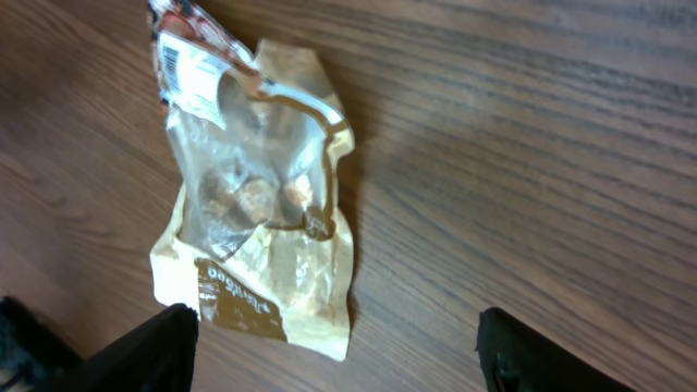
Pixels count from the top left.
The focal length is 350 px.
Q1. distance camera the point at (x=415, y=254)
Give it in cm. Roughly is fine.
A1. 20 centimeters

Q2. Could you estimate how much farther the point at (x=145, y=181) is from the camera than the point at (x=464, y=259), in cm? Roughly is fine.
A2. 8 centimeters

Q3. Is the point at (x=110, y=237) or the point at (x=420, y=241) the nearer one?
A3. the point at (x=420, y=241)

Q4. Is the point at (x=540, y=264) less than 8 centimeters out from the lens? Answer yes or no.
A4. no

Q5. For this image, is the point at (x=418, y=221) less than 15 centimeters away from the camera? Answer yes or no.
A5. no

